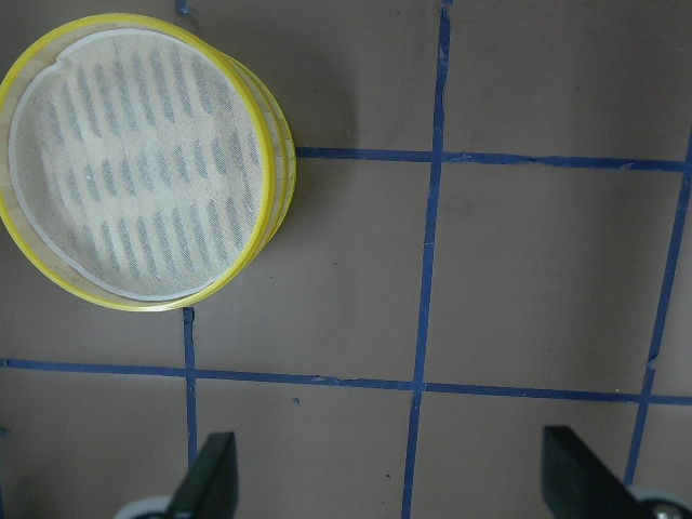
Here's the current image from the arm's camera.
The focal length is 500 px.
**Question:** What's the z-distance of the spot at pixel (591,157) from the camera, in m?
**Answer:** 0.467 m

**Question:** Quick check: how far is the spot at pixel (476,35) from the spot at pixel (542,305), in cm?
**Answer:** 26.6 cm

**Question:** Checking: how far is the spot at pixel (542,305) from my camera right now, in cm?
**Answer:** 50.6 cm

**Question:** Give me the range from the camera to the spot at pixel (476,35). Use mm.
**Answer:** 453 mm

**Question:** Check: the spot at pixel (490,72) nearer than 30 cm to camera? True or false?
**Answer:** false

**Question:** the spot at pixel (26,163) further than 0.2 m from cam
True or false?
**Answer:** true

